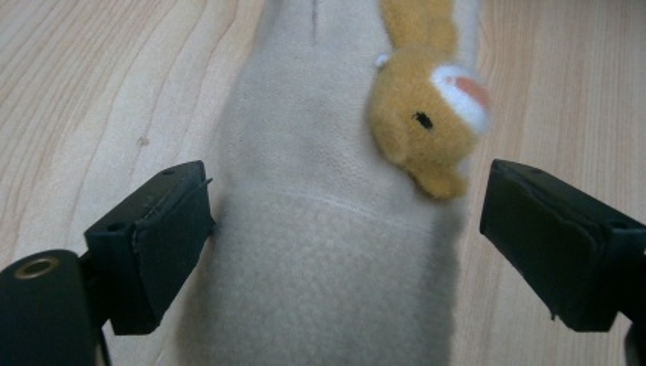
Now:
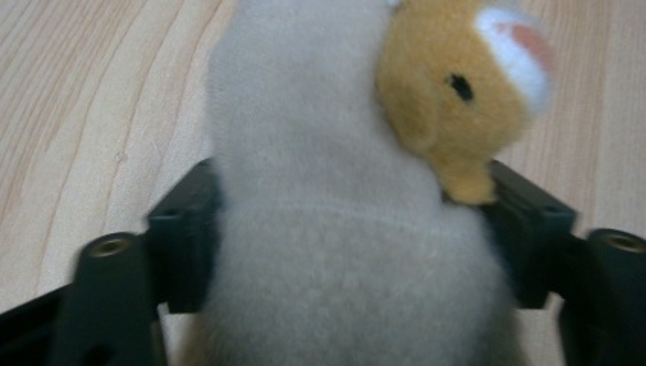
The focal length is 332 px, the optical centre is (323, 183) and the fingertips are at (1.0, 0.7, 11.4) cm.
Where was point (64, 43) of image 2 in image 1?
[92, 39]
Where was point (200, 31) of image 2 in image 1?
[216, 41]
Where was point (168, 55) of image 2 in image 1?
[187, 58]
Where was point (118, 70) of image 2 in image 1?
[142, 67]
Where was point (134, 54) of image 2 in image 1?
[157, 54]
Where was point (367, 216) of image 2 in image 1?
[344, 207]
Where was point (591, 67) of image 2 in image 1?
[516, 104]
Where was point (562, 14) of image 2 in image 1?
[498, 63]
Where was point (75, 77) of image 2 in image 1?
[102, 69]
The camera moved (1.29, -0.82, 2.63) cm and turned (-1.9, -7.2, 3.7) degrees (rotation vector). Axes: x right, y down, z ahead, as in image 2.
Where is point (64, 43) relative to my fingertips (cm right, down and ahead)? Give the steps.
Match in image 1: (92, 39)
Lens distortion: small
Without the rotation = (92, 39) rotated by (1.9, 7.2, -3.7) degrees = (138, 50)
Parallax in x = 138 − 64 = 74 px
Pixels from centre = 138 − 323 = -185 px
Depth = (focal length × move right − pixels from centre × move ahead) / parallax = (332 × 1.29 − (-185) × 2.63) / 74 = (428.28 − (-486.55)) / 74 = 914.83 / 74 = 12.4 cm
Right of the camera = (x − centre x) × depth / focal length = (64 − 323) × 12.4 / 332 = -9.7 cm
Down from the camera = (y − centre y) × depth / focal length = (43 − 183) × 12.4 / 332 = -5.2 cm
From the fingertips = (right, down, depth) − fingertips = (-9.7, -5.2, 12.4) − (1.0, 0.7, 11.4) = (-10.7, -5.9, 1.0) cm
Between the fingers? no
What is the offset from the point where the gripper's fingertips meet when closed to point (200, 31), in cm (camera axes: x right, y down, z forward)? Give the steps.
Match in image 1: (216, 41)
Lens distortion: small
Without the rotation = (216, 41) rotated by (1.9, 7.2, -3.7) degrees = (250, 39)
Parallax in x = 250 − 200 = 50 px
Pixels from centre = 250 − 323 = -73 px
Depth = (focal length × move right − pixels from centre × move ahead) / parallax = (332 × 1.29 − (-73) × 2.63) / 50 = (428.28 − (-191.99)) / 50 = 620.27 / 50 = 12.4 cm
Right of the camera = (x − centre x) × depth / focal length = (200 − 323) × 12.4 / 332 = -4.6 cm
Down from the camera = (y − centre y) × depth / focal length = (31 − 183) × 12.4 / 332 = -5.7 cm
From the fingertips = (right, down, depth) − fingertips = (-4.6, -5.7, 12.4) − (1.0, 0.7, 11.4) = (-5.6, -6.4, 1.0) cm
Between the fingers? no
